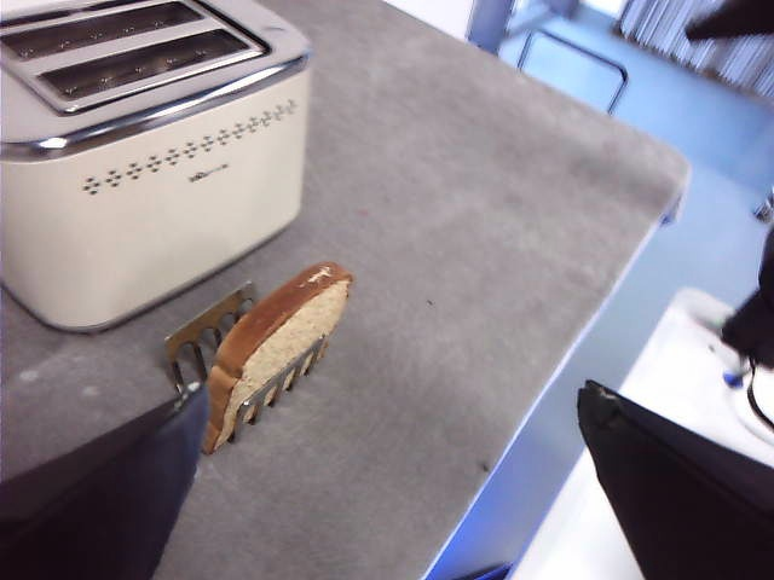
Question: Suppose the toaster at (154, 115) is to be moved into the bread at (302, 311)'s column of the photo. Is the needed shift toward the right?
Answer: Yes

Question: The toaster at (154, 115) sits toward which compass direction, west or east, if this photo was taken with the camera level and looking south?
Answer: East

